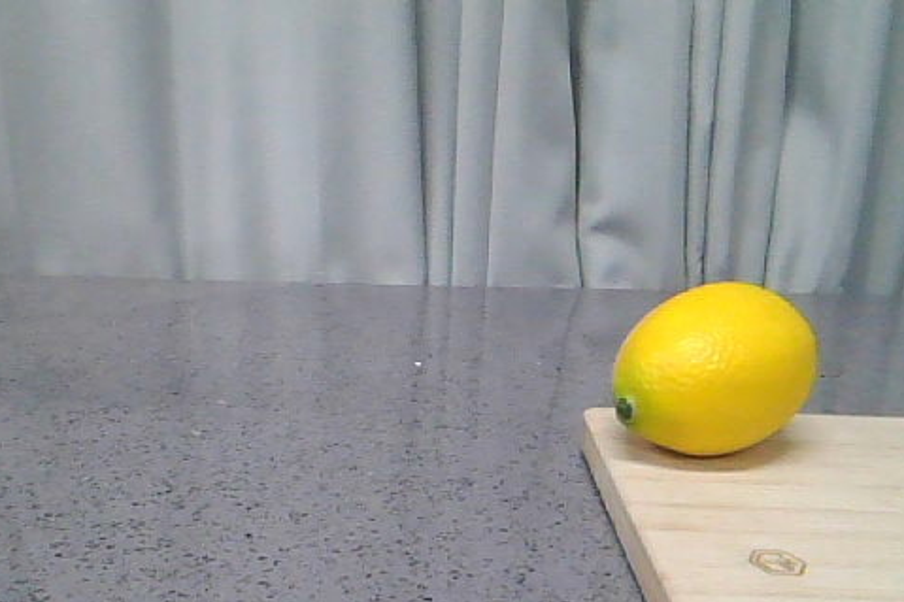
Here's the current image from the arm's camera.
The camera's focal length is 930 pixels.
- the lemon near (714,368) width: 7.8 cm
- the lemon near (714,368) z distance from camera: 34.7 cm
